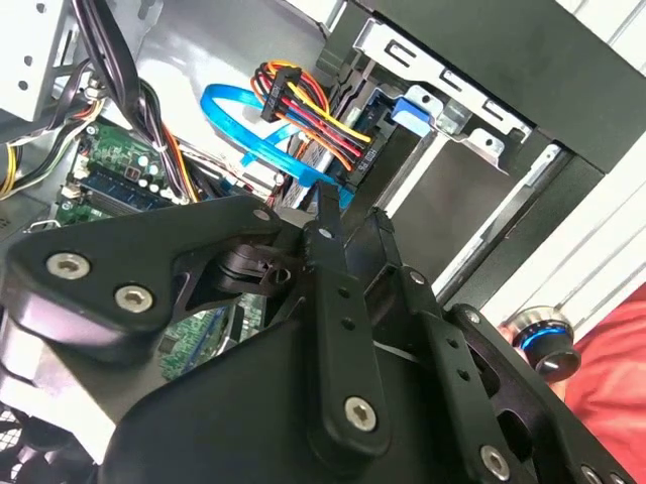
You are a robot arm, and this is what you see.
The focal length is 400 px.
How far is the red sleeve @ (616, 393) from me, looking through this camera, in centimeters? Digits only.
45.6
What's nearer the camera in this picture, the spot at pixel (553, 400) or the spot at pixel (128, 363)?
spot at pixel (128, 363)
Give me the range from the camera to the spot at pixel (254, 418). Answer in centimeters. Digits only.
6.2
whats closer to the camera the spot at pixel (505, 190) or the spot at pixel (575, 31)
spot at pixel (575, 31)
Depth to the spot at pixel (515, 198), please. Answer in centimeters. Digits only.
18.4
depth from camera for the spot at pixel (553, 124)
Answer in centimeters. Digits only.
16.1
